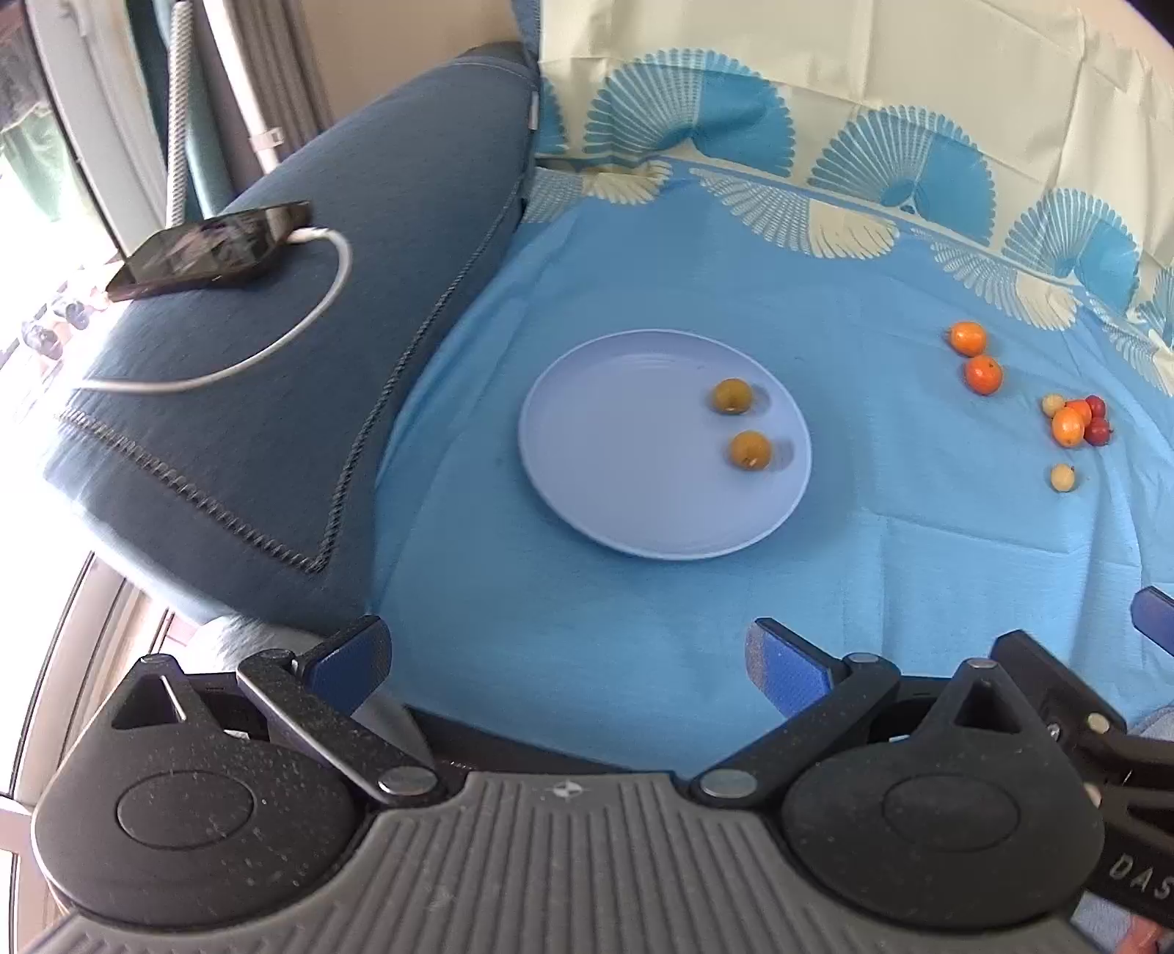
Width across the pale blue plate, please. Approx. 19.3 centimetres.
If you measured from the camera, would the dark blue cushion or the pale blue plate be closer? The dark blue cushion.
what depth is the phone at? Approx. 25.6 centimetres.
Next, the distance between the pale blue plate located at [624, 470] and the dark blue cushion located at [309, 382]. Approx. 20.1 centimetres.
